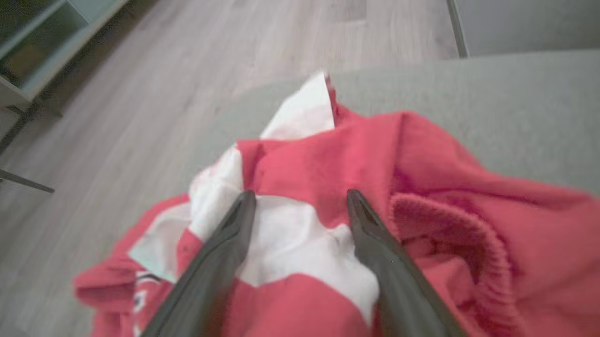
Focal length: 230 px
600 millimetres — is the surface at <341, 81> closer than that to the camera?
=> yep
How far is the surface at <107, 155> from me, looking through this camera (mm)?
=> Around 923 millimetres.
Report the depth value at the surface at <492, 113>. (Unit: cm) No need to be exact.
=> 16 centimetres, roughly.
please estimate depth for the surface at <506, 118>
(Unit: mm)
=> Roughly 159 millimetres from the viewpoint.
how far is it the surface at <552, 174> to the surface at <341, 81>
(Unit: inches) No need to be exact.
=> 7 inches or so.
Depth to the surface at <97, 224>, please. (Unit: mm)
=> 760 millimetres, roughly.
